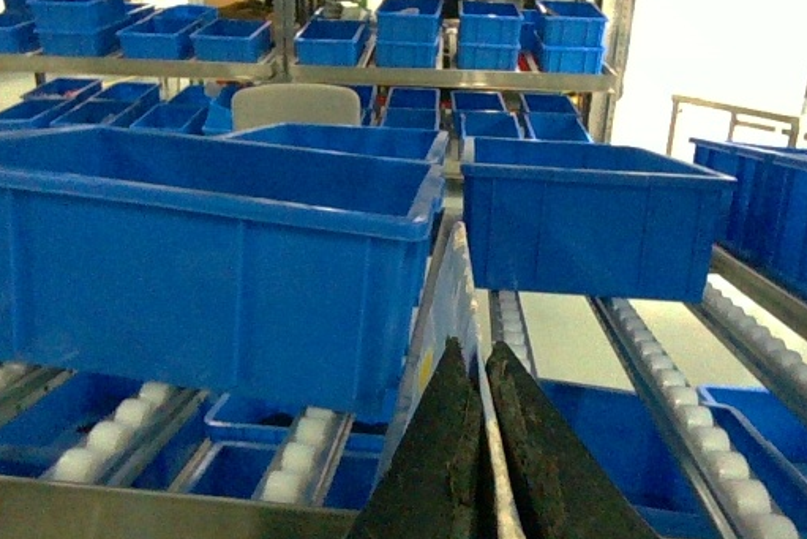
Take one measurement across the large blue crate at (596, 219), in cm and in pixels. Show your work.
Physical span ≈ 32.0 cm
Opposite edges: (465, 211), (715, 228)
Span in the image = sqrt((715 - 465)^2 + (228 - 211)^2) = 251 px
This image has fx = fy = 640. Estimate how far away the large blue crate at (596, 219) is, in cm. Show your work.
Depth = focal length * physical span / span in the image = 640 * 32.0 / 251 = 81.6 cm
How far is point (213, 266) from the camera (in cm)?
48.5
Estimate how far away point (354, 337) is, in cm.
48.6
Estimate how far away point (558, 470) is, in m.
0.07
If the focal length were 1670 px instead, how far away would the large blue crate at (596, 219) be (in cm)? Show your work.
Depth = focal length * physical span / span in the image = 1670 * 32.0 / 251 = 212.9 cm
